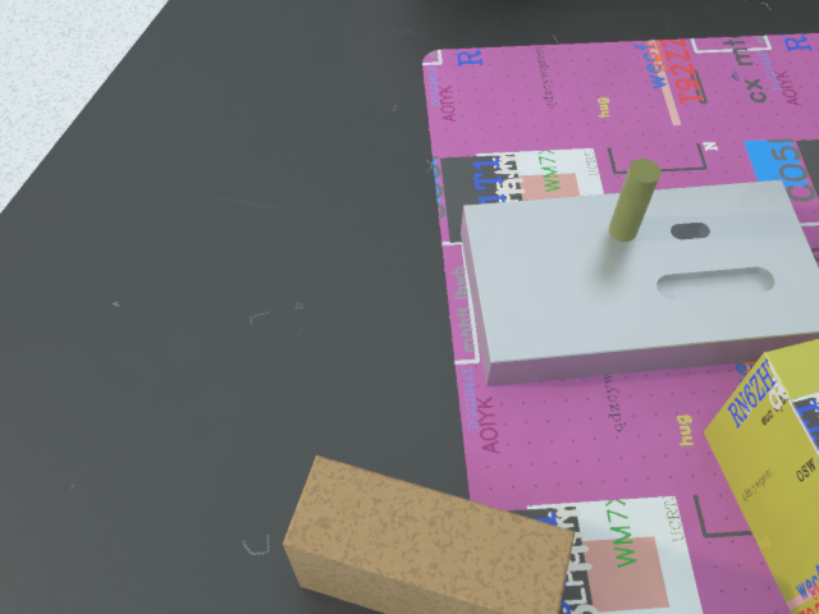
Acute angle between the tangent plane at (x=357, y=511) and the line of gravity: 90 degrees
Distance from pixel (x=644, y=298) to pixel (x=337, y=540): 17 centimetres
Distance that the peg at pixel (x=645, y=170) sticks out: 4 centimetres
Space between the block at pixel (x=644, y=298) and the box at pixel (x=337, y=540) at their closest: 7 centimetres
